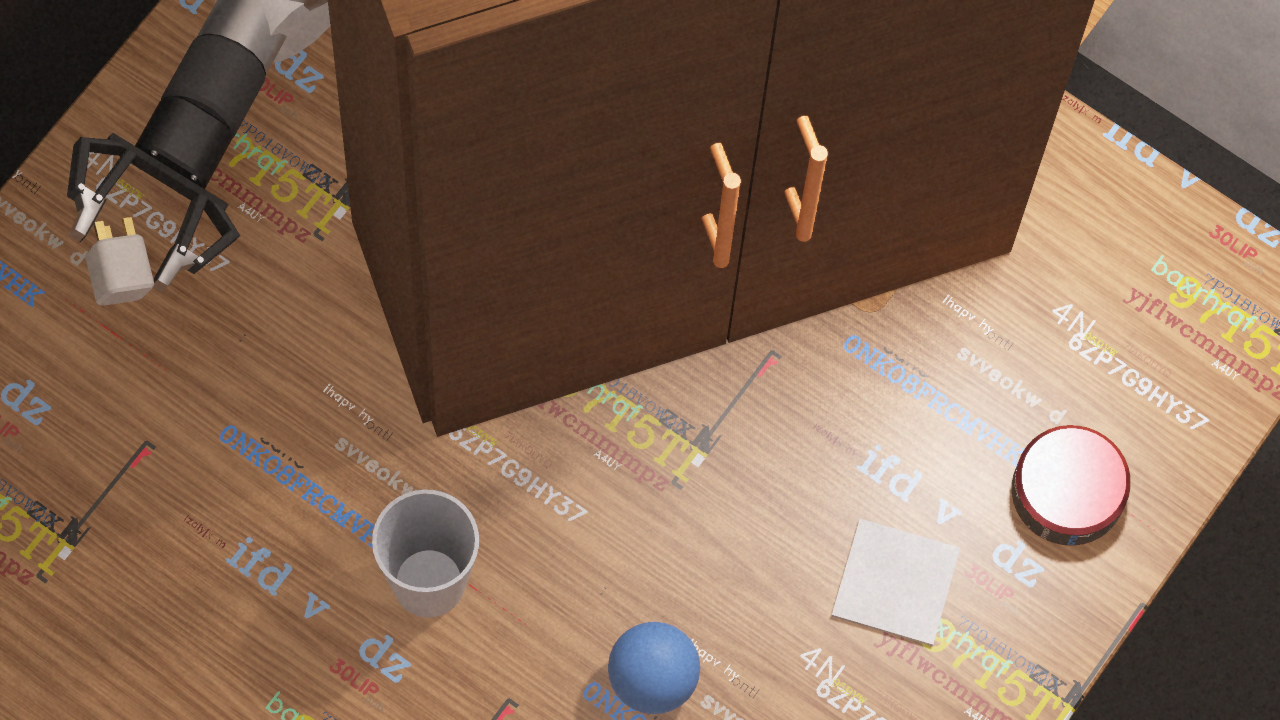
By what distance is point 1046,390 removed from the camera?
9.518 ft

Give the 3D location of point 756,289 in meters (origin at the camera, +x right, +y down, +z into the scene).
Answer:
(0.085, -0.051, 2.809)

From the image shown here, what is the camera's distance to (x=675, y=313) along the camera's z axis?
9.174 feet

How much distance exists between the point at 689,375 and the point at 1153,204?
1.256 ft

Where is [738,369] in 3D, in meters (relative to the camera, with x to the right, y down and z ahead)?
(0.074, 0.007, 2.899)

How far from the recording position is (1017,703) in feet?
9.25

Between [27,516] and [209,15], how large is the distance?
15.61 inches

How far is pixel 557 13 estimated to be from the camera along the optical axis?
2.23 metres

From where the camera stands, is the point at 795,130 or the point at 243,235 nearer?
the point at 795,130

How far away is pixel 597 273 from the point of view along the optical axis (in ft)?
8.73

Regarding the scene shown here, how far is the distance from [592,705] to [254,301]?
15.83 inches

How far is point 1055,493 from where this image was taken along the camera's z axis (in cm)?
283.7

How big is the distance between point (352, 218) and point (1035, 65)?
59.2 cm

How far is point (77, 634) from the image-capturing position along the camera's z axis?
2.82 meters

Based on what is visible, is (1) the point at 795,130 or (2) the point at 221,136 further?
(2) the point at 221,136

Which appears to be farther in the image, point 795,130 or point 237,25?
point 237,25

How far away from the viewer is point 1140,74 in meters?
3.68
